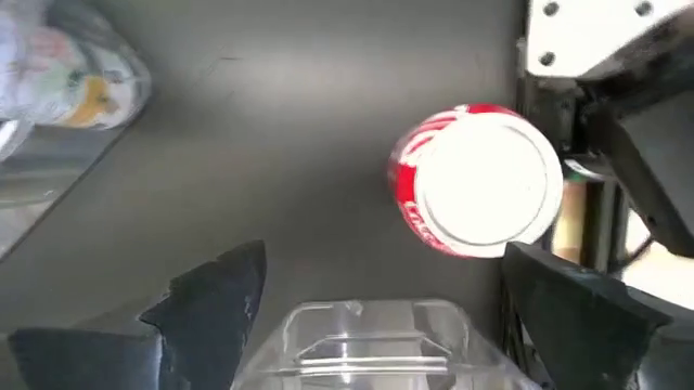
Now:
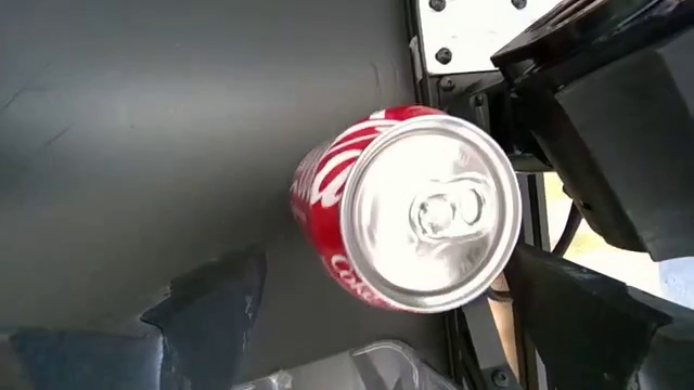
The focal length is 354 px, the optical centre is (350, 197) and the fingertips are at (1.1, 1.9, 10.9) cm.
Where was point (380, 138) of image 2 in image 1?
[456, 127]
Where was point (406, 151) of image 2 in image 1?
[477, 141]
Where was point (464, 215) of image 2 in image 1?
[517, 201]
